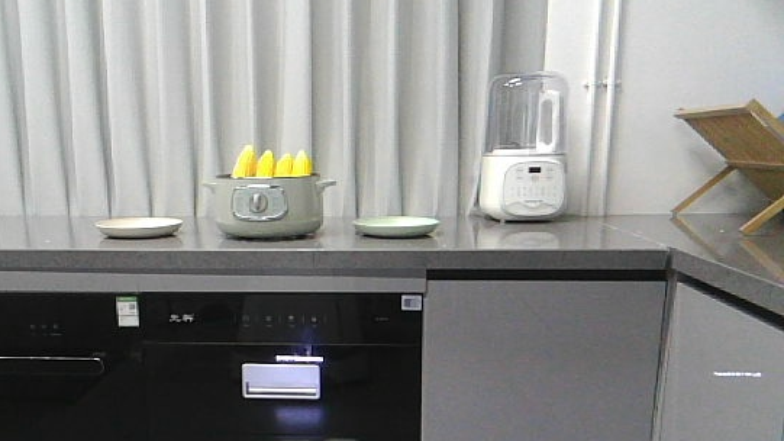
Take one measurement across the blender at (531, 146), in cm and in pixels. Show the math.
Real size ≈ 21.2 cm
Opposite edges: (484, 146), (564, 146)
Size in the image = 564 − 484 = 80 px
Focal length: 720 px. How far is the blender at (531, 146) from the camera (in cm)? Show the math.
Distance = focal length × real size / size in the image = 720 × 21.2 / 80 = 190.8 cm
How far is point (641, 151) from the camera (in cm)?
193.1
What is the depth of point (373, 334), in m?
1.458
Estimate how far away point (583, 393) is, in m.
1.455
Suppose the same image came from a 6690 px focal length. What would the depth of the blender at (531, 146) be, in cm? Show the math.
Distance = focal length × real size / size in the image = 6690 × 21.2 / 80 = 1772.8 cm
